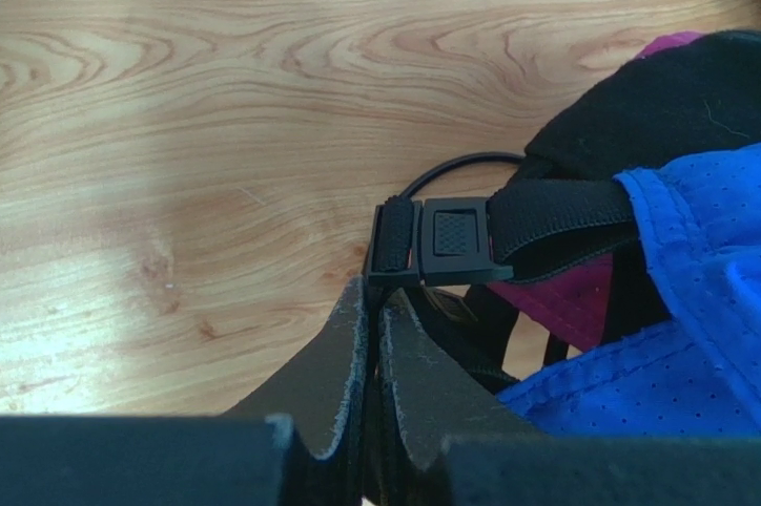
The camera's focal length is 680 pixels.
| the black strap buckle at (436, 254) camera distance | 14 centimeters |
